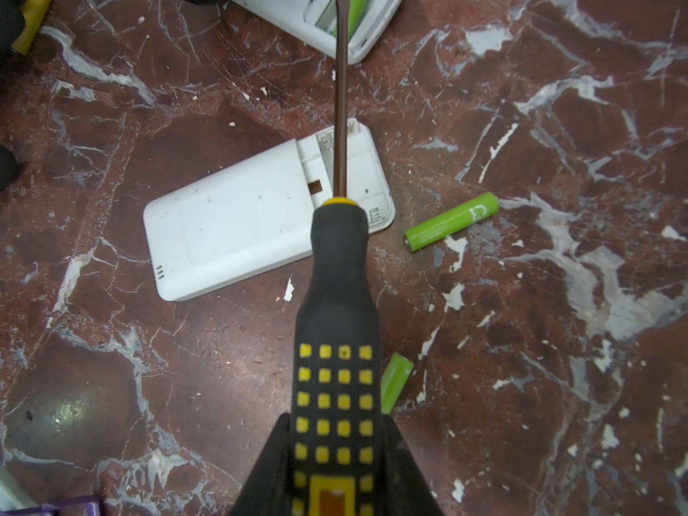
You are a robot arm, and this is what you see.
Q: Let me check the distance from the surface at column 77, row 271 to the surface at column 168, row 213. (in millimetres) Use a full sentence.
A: A straight line from the surface at column 77, row 271 to the surface at column 168, row 213 would be 82 mm long.
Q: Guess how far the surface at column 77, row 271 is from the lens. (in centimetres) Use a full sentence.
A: The estimated depth of the surface at column 77, row 271 from the camera is 17.6 cm.
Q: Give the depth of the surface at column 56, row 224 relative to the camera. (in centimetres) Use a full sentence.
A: Seen from the camera, the surface at column 56, row 224 lies at a depth of 18.1 cm.
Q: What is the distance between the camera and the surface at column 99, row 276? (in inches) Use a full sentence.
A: The surface at column 99, row 276 is at a depth of 6.8 in.
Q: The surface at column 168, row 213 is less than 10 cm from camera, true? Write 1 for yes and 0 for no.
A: 0
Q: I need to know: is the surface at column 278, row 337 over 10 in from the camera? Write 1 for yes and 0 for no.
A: 0
